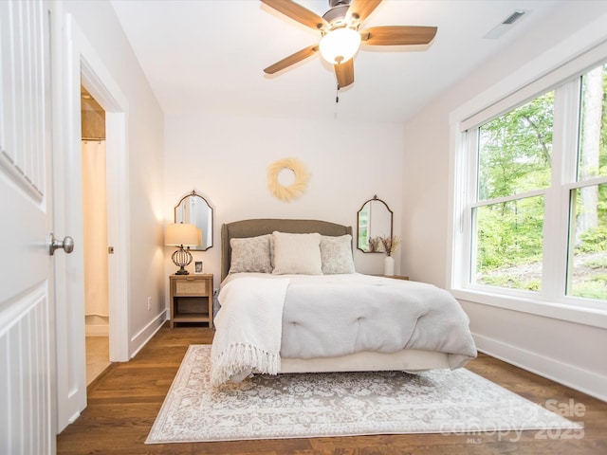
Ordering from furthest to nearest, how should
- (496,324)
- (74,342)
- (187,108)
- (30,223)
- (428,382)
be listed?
1. (187,108)
2. (496,324)
3. (428,382)
4. (74,342)
5. (30,223)

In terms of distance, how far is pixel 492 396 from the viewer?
6.26ft

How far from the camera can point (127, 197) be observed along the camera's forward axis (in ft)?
8.13

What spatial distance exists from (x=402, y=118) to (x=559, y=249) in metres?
2.56

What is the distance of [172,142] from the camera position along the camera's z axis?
13.0 ft

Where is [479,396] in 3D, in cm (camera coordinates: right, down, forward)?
(108, 104, 191)

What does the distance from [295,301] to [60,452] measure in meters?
1.27

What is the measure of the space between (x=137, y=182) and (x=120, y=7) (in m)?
1.33

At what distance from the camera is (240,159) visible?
406 centimetres

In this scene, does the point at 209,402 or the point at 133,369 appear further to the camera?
the point at 133,369

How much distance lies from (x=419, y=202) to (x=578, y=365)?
7.41 ft

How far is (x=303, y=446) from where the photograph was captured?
1.42m

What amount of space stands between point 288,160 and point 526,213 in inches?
105

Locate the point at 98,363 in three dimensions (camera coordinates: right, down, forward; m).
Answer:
(-1.59, 1.06, 2.40)

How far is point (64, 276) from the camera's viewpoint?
159 cm

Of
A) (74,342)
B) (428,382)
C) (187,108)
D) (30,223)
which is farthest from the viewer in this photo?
(187,108)

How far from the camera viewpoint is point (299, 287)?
79.6 inches

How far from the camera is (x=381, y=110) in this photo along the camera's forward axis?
388cm

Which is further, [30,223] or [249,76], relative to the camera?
[249,76]

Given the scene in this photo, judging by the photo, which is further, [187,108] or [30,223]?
[187,108]

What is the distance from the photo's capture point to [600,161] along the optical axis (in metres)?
2.02

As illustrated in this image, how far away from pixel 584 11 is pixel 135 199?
356 cm

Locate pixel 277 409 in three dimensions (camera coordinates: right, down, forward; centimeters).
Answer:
(-15, 102, 172)
